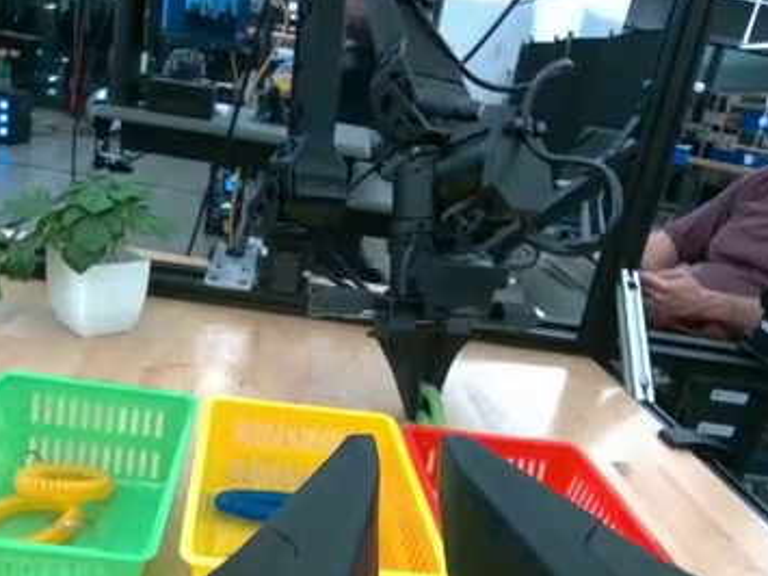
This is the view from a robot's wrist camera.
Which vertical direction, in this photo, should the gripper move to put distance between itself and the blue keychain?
Up
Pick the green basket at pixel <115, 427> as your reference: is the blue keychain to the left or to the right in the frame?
Right
